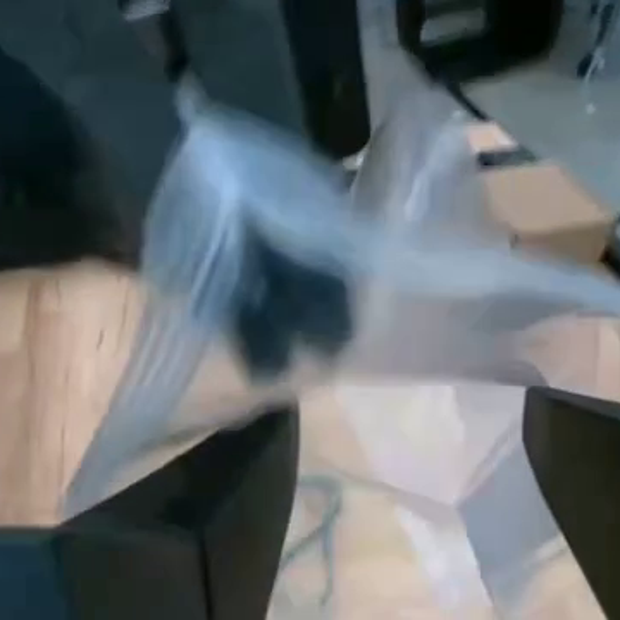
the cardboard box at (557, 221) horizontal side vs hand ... right
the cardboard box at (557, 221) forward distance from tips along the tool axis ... 15.0 inches
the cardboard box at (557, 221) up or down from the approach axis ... down
